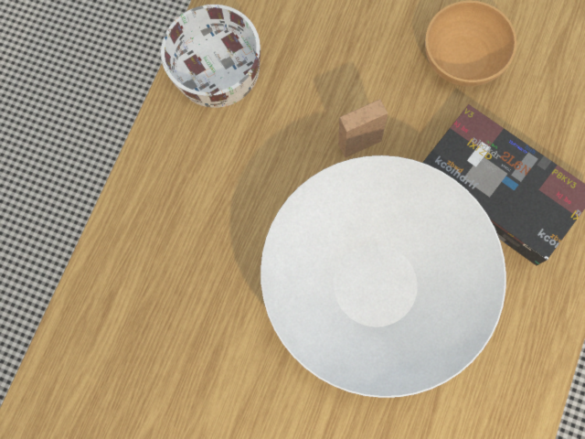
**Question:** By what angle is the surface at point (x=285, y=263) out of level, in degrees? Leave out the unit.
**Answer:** 54

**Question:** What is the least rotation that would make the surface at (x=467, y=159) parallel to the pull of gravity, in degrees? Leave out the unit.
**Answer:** 90

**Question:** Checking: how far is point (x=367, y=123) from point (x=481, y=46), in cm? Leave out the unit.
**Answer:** 21.9

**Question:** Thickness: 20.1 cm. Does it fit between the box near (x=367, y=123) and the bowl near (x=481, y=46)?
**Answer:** no

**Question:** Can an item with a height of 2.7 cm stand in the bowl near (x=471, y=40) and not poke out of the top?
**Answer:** yes

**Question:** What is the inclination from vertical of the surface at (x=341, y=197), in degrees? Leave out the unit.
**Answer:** 36

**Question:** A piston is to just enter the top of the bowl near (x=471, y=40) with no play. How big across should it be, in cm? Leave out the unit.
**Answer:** 10.3

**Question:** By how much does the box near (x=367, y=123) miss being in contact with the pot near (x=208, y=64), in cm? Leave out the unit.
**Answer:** 12.8

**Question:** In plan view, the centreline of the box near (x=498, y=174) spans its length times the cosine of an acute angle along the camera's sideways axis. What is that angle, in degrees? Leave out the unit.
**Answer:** 39

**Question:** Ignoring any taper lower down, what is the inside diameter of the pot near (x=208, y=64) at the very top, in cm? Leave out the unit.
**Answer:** 11.3

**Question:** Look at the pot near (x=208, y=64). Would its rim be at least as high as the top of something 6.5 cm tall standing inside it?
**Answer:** no

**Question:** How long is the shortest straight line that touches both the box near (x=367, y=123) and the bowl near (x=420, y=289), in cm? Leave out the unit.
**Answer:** 3.9

